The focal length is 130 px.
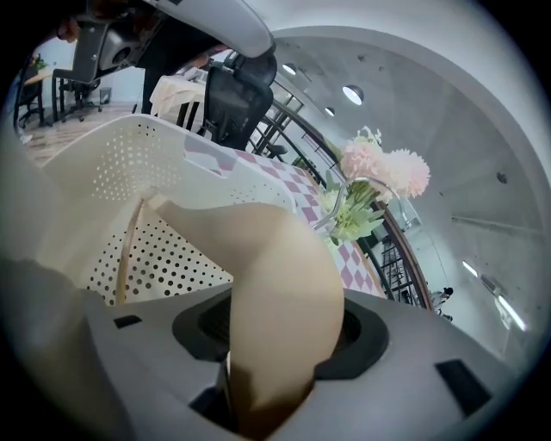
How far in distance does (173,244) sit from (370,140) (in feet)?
0.98

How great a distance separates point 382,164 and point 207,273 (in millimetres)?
266

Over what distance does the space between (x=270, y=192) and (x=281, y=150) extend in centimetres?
84.0

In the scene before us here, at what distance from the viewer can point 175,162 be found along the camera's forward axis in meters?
0.14

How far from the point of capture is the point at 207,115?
0.66 meters

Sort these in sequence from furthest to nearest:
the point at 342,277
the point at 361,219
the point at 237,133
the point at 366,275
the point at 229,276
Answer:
the point at 237,133 > the point at 366,275 > the point at 342,277 > the point at 229,276 > the point at 361,219

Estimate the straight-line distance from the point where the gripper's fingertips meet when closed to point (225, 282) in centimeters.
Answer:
12.6

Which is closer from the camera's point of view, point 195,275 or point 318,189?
point 195,275

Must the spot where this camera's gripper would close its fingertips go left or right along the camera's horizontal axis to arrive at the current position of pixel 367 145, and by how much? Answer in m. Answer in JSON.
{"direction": "right", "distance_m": 0.101}

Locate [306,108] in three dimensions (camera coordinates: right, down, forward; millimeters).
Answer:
(1361, -5239, 4900)

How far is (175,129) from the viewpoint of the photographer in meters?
0.12

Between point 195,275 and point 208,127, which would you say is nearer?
point 195,275

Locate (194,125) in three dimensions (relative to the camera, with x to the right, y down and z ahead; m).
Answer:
(-1.377, -1.585, 1.670)

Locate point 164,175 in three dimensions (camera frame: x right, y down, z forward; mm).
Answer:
(-170, -68, 154)

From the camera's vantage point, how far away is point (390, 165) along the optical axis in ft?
0.31

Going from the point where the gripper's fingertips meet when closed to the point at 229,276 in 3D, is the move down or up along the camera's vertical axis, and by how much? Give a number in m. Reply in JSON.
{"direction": "down", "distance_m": 0.043}

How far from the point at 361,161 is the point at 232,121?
0.76 meters

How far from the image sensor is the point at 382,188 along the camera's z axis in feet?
0.35

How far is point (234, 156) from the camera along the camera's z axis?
0.15 m

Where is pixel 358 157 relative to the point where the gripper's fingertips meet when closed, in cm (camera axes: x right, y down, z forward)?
(8.7, -11.5, 0.2)

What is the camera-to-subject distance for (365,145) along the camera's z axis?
108mm

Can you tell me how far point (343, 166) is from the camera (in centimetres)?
12.8

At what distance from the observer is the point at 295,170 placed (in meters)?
0.69

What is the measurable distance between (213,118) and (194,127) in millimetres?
1645

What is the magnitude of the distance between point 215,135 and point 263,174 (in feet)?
2.43

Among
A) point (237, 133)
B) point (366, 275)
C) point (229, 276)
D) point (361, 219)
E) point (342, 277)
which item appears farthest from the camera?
point (237, 133)

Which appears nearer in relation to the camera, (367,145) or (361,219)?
(367,145)
